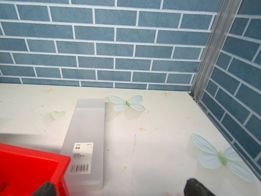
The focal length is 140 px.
### how far do the fingers have to go forward to get to the red bin located at (16, 150)
Reply in plain English.
Along the gripper's pointing direction, the red bin located at (16, 150) lies ahead of the fingertips by 5.7 cm.

### Quick one: lateral offset from the jaws to the frosted pen case located at (86, 129)? Reply in plain English.
The side offset from the fingertips to the frosted pen case located at (86, 129) works out to 6.2 cm to the left.

### Left or right: which way must the jaws travel to line up with the red bin located at (16, 150)? Reply in plain English.
To center on the red bin located at (16, 150), the arm must translate left.

